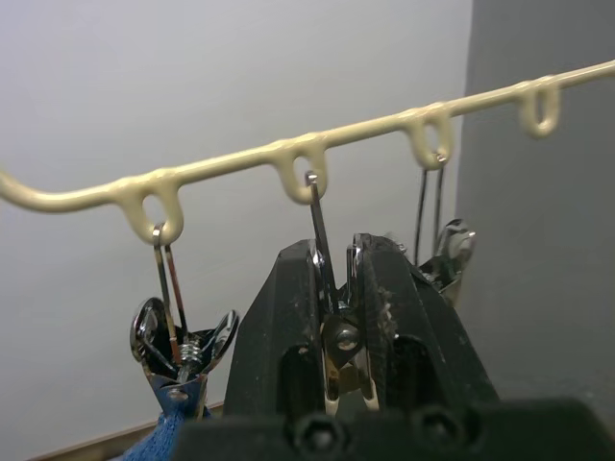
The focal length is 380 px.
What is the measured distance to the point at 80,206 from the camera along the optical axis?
0.388 feet

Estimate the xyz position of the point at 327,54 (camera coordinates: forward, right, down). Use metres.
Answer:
(0.682, 0.024, -0.314)

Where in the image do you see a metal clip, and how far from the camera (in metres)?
(331, 335), 0.088 metres

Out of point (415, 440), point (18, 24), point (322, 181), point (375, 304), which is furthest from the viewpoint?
point (18, 24)

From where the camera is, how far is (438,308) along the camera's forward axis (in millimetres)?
72

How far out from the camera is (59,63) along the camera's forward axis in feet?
1.89

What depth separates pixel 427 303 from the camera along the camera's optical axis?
0.240ft

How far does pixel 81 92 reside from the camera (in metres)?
0.60

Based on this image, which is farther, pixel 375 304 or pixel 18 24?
pixel 18 24

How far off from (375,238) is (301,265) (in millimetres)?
22

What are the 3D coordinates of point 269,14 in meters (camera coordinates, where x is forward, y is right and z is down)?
(0.626, -0.074, -0.356)

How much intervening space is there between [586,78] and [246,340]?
0.17 meters

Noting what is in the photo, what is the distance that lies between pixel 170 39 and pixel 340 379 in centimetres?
66.4

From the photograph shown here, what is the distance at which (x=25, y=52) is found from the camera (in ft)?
1.83

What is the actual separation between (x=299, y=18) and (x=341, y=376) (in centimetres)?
67.8

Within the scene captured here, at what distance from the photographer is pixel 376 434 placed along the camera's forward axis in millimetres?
48

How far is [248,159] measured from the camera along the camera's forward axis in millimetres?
113

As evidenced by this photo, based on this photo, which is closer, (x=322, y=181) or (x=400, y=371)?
(x=400, y=371)
